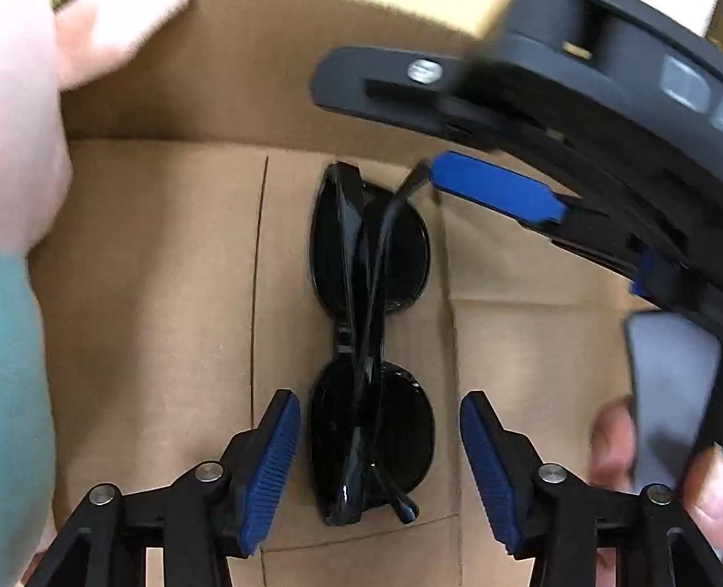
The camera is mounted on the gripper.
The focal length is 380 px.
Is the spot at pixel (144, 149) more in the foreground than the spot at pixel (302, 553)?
no
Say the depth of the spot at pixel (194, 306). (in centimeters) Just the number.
14.0
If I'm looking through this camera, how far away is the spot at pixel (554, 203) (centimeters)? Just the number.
11.2
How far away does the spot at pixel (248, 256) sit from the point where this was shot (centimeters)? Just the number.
15.4
